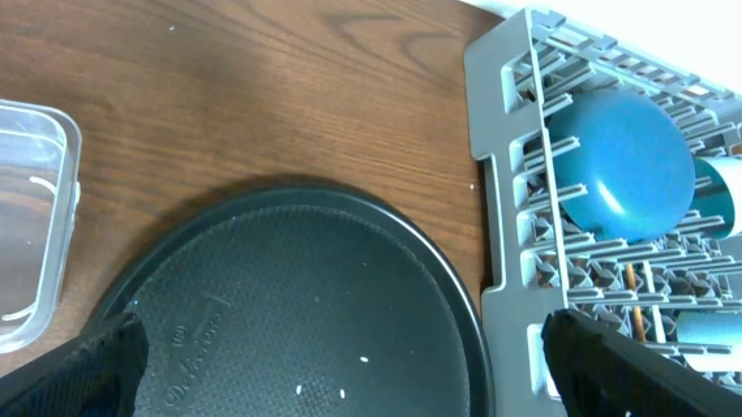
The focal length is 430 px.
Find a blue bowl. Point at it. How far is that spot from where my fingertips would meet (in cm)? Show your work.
Where the fingertips would meet: pixel (343, 332), depth ≈ 9.5 cm
Blue bowl: pixel (633, 164), depth ≈ 46.7 cm
Forward = object depth - fingertip depth = 46.7 - 9.5 = 37.2 cm
Right of the fingertips ≈ 31.8 cm
Down from the fingertips ≈ -5.4 cm
Total distance = √(forward² + right² + down²) = √(37.2² + 31.8² + (-5.4)²) = 49.2 cm
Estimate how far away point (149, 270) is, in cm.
32.0
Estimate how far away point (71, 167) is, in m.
0.242
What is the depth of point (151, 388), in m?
0.303
